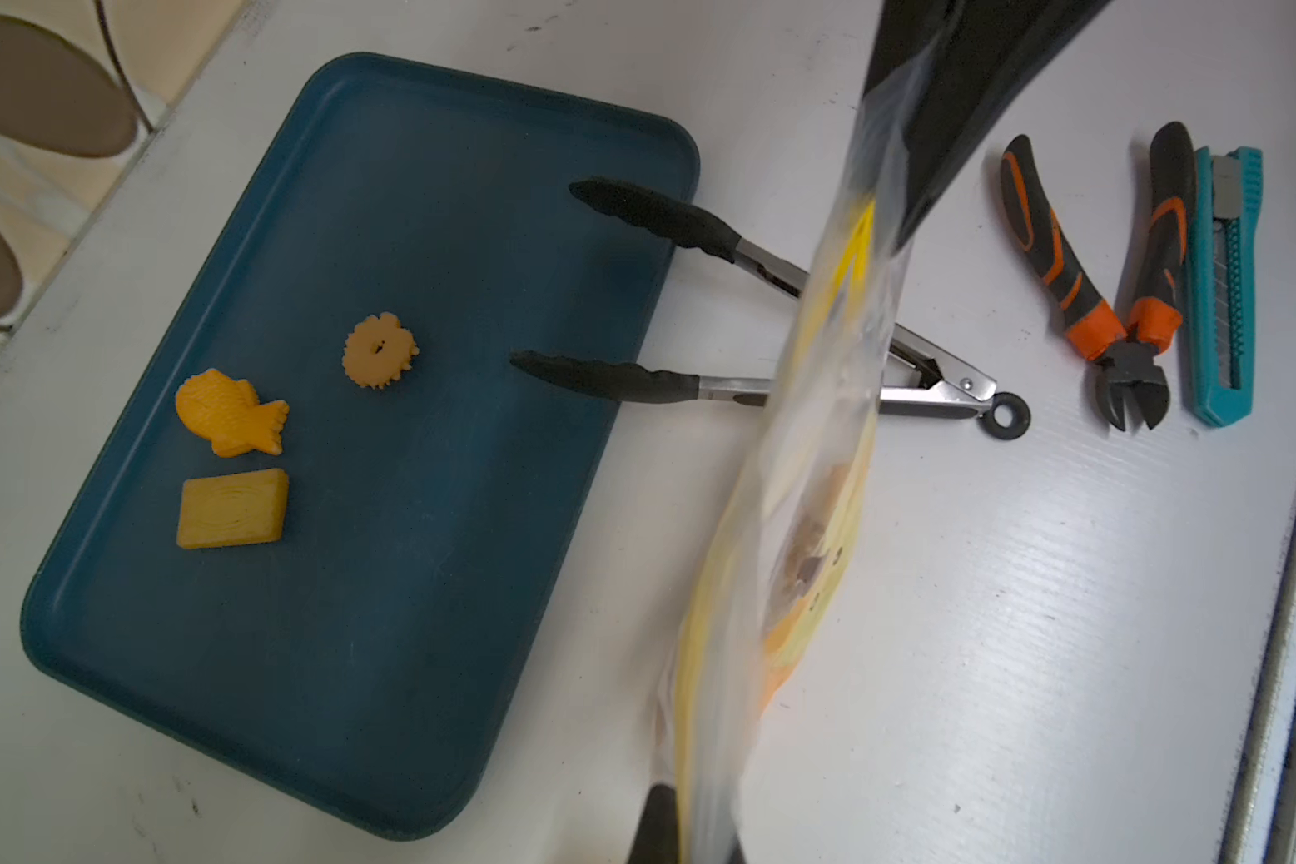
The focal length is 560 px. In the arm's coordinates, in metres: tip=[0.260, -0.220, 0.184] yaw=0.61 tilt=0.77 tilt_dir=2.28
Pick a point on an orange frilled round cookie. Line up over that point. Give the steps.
Orange frilled round cookie: at (382, 348)
Going straight down, the gripper lands at: (723, 728)
Offset right in the image: about -0.185 m
Offset up in the image: about 0.186 m
Image right, in the arm's axes = (cos(yaw), sin(yaw)) = (cos(0.61), sin(0.61)) = (0.820, 0.573)
Image up, in the arm's axes = (-sin(yaw), cos(yaw)) = (-0.573, 0.820)
Move = offset right * image right + offset up * image up = -0.185 * (0.820, 0.573) + 0.186 * (-0.573, 0.820) = (-0.258, 0.047) m
New position = tip + move = (0.260, -0.220) + (-0.258, 0.047) = (0.002, -0.173) m
Length of the move = sqrt((-0.258)^2 + 0.047^2) = 0.262 m
Already lined up (within 0.02 m)? 0.262 >= 0.02, so no
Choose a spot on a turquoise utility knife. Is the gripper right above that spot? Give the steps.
Turquoise utility knife: at (1219, 324)
Going straight down, the gripper lands at: (723, 728)
Offset right in the image: about 0.249 m
Offset up in the image: about 0.176 m
Image right, in the arm's axes = (cos(yaw), sin(yaw)) = (cos(0.61), sin(0.61)) = (0.820, 0.573)
Image up, in the arm's axes = (-sin(yaw), cos(yaw)) = (-0.573, 0.820)
Move = offset right * image right + offset up * image up = 0.249 * (0.820, 0.573) + 0.176 * (-0.573, 0.820) = (0.103, 0.287) m
New position = tip + move = (0.260, -0.220) + (0.103, 0.287) = (0.363, 0.067) m
Length of the move = sqrt(0.103^2 + 0.287^2) = 0.305 m
Lined up (within 0.02 m)? 0.305 >= 0.02, so no
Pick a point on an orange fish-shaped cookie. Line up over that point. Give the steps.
Orange fish-shaped cookie: at (226, 418)
Going straight down, the gripper lands at: (723, 728)
Offset right in the image: about -0.263 m
Offset up in the image: about 0.149 m
Image right, in the arm's axes = (cos(yaw), sin(yaw)) = (cos(0.61), sin(0.61)) = (0.820, 0.573)
Image up, in the arm's axes = (-sin(yaw), cos(yaw)) = (-0.573, 0.820)
Move = offset right * image right + offset up * image up = -0.263 * (0.820, 0.573) + 0.149 * (-0.573, 0.820) = (-0.301, -0.029) m
New position = tip + move = (0.260, -0.220) + (-0.301, -0.029) = (-0.041, -0.249) m
Length of the move = sqrt((-0.301)^2 + (-0.029)^2) = 0.302 m
Already lined up (within 0.02 m)? 0.302 >= 0.02, so no
